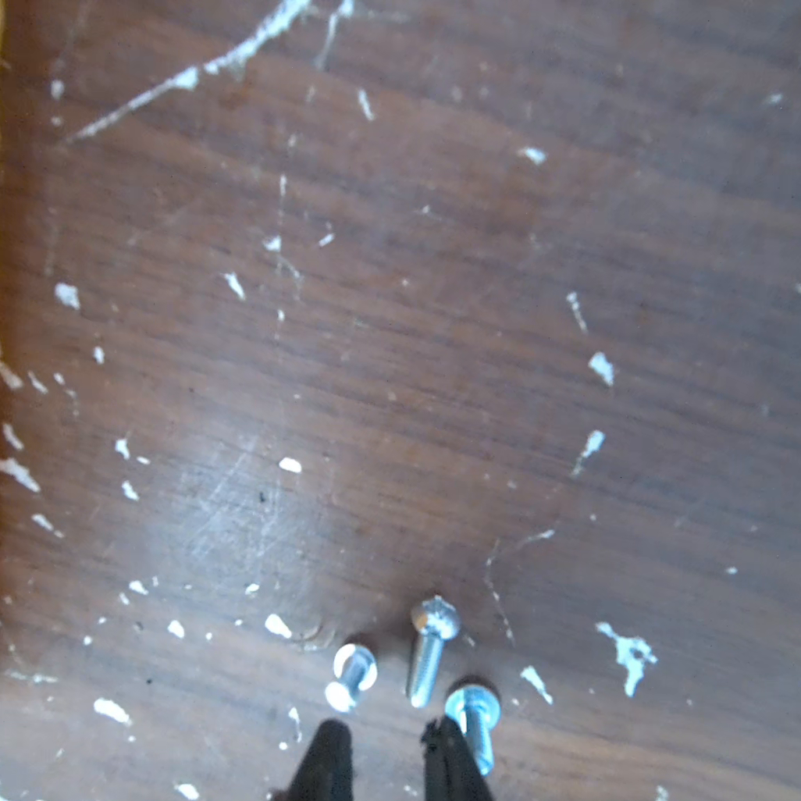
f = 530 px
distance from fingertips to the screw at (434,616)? 2.6 centimeters.
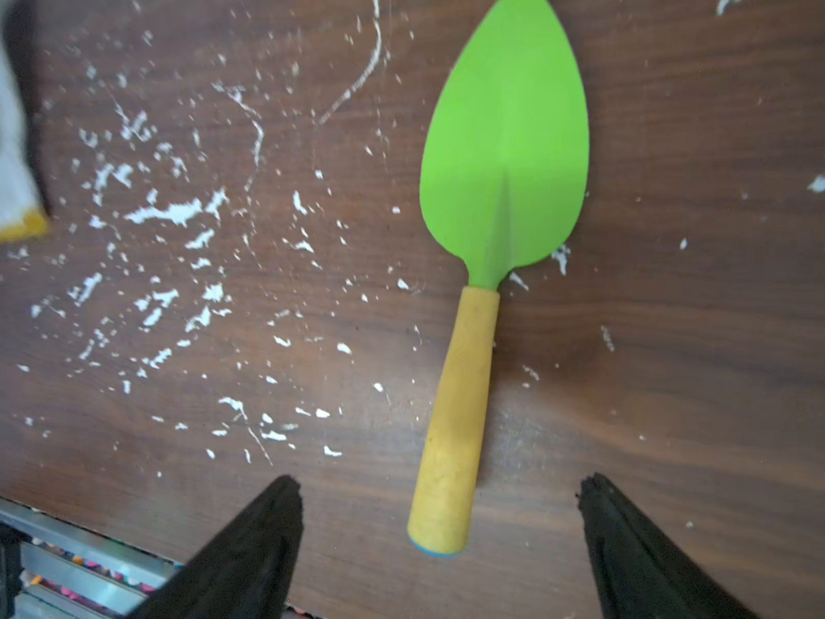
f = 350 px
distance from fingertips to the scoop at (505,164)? 12.8 centimeters.
